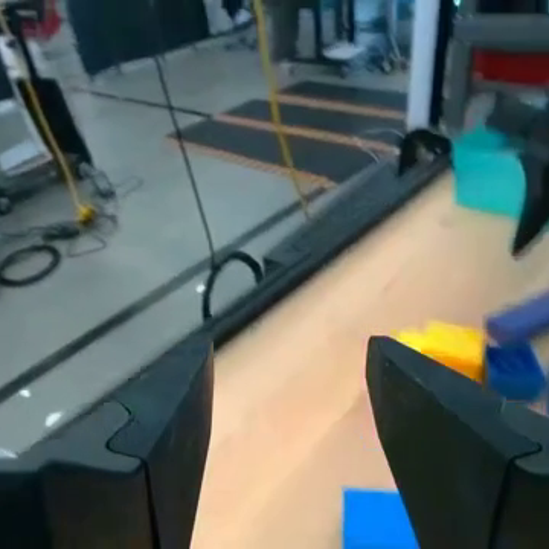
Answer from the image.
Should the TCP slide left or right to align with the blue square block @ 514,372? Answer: right
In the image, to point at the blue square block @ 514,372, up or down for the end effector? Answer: down
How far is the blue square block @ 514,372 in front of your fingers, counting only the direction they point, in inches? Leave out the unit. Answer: 7.1
